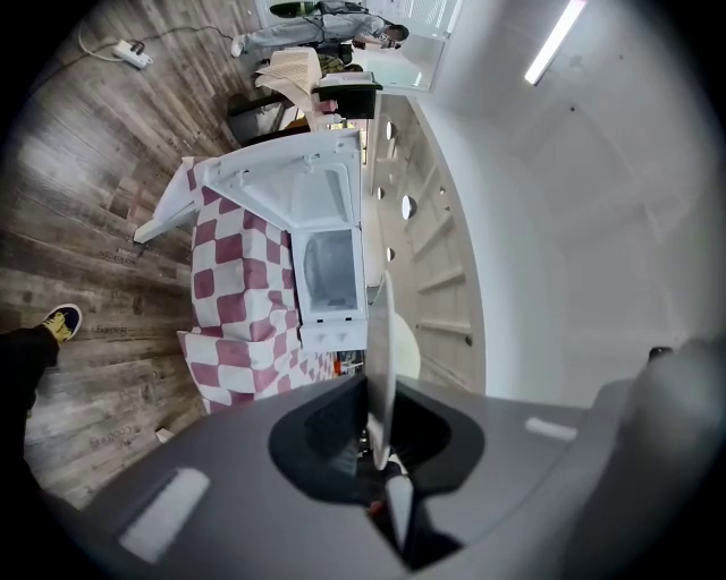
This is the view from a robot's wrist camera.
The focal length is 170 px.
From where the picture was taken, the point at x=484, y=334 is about 60.1 inches away.
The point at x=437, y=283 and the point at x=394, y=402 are 211.5 inches apart.
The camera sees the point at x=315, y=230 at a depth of 22.0 inches.
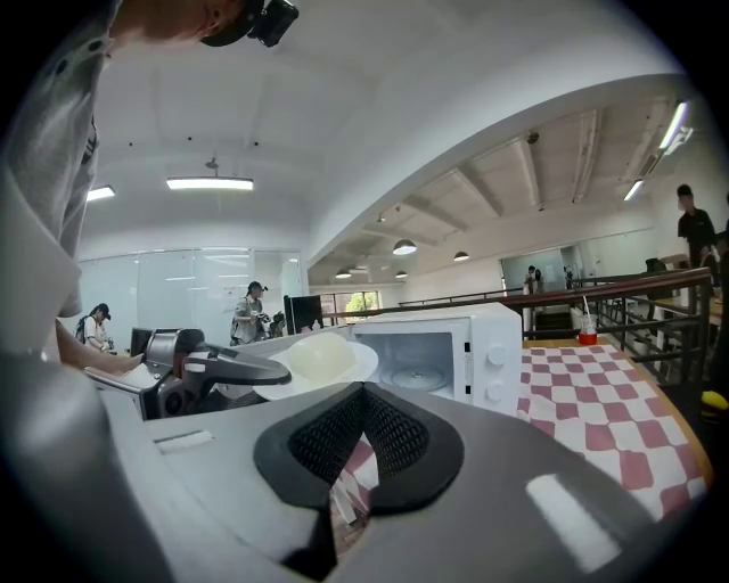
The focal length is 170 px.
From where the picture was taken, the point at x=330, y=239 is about 107.5 inches away.
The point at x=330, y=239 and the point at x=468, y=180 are 133.1 inches apart.
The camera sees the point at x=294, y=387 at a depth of 6.7 inches.
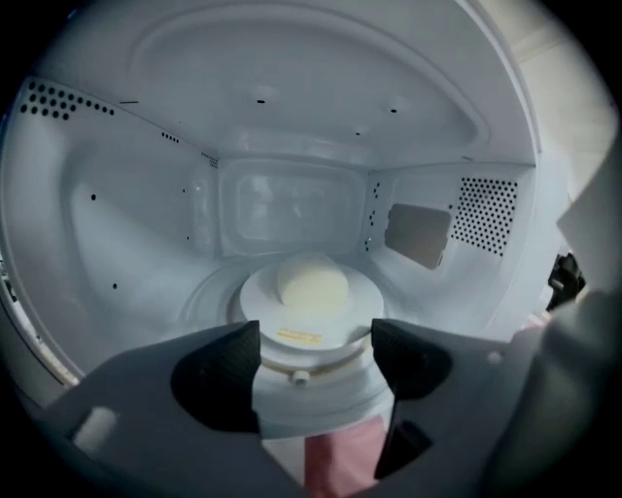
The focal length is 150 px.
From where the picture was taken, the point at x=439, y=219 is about 5.6 inches away.
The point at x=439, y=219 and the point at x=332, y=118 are 6.5 inches apart.
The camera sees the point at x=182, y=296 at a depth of 5.2 inches.
